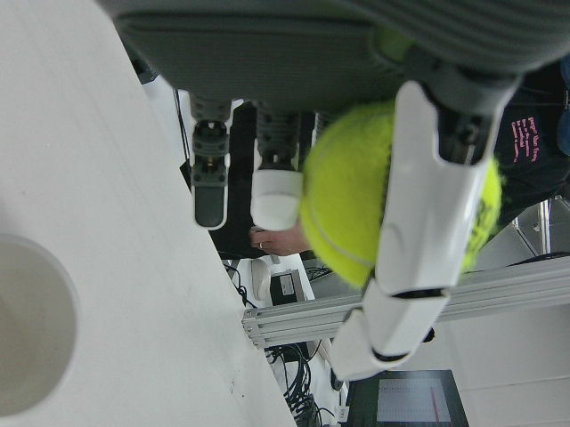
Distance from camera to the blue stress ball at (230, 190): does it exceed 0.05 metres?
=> No blue stress ball in this image.
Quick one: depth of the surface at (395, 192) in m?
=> 0.082
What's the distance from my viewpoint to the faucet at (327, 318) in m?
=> Not found.
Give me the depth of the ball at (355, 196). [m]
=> 0.103
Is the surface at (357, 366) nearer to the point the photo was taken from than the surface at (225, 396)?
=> Yes.
